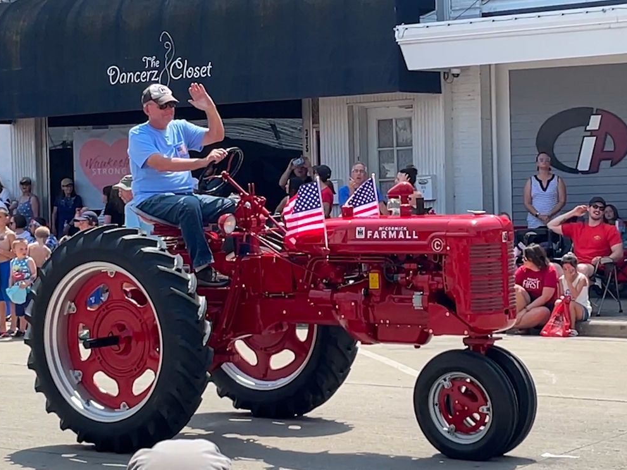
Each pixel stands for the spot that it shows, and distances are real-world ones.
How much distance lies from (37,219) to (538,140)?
7.78m

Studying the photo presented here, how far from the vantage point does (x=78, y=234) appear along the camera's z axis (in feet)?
28.2

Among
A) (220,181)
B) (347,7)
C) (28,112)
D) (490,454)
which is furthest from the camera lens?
(28,112)

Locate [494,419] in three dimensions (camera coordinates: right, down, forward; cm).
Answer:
(106, 108, 762)

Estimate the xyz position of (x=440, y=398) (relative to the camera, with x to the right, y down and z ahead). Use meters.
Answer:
(0.77, 0.99, 7.89)

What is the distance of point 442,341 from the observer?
14.3 m

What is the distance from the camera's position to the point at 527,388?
7.71 meters

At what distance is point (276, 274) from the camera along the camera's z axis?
8.54 metres

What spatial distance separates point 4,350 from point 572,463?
854 cm

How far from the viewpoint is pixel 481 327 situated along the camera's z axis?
772cm

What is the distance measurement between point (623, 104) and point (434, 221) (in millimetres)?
10228

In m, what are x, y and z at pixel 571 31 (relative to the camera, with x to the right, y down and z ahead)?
(3.19, -2.52, 16.18)

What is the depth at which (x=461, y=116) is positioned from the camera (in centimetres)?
1805

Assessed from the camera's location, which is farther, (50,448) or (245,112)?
(245,112)

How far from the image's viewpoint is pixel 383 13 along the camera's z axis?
17.2m

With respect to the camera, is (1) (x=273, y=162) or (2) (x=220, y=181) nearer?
(2) (x=220, y=181)

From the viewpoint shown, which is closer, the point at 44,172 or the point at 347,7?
the point at 347,7

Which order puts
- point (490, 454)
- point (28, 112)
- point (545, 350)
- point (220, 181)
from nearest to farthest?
point (490, 454) < point (220, 181) < point (545, 350) < point (28, 112)

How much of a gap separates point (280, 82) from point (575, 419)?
385 inches

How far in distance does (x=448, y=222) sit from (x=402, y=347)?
6.20m

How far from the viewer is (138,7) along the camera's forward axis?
19385 millimetres

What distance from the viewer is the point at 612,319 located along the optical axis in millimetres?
14913

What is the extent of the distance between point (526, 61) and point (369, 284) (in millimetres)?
9493
